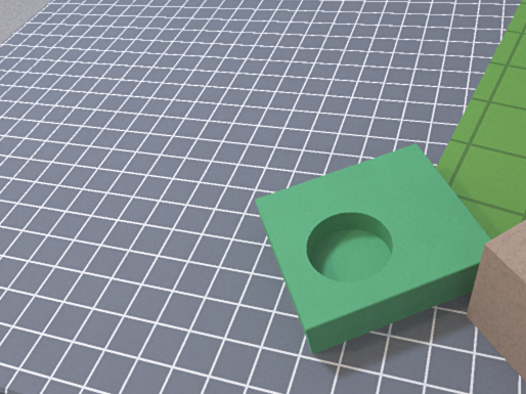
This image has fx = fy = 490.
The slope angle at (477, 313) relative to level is 90 degrees.
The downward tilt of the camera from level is 46 degrees.
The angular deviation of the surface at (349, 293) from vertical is 90 degrees.
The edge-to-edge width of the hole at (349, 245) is 47 millimetres.
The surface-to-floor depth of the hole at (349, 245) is 16 millimetres.
